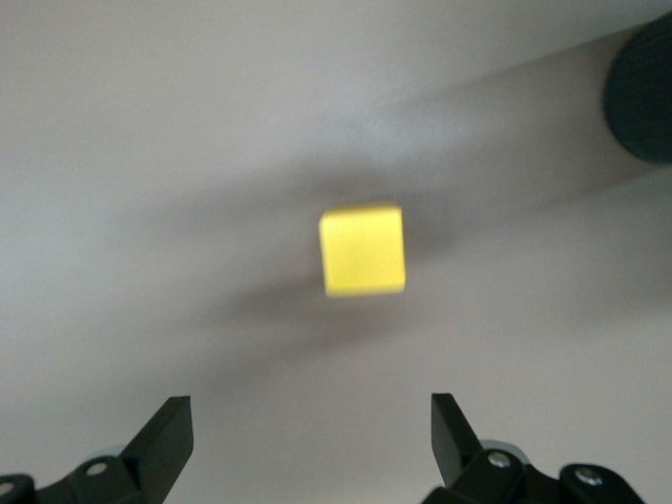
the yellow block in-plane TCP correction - 0.025 metres right; 0.060 metres up
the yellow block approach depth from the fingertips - 0.094 metres
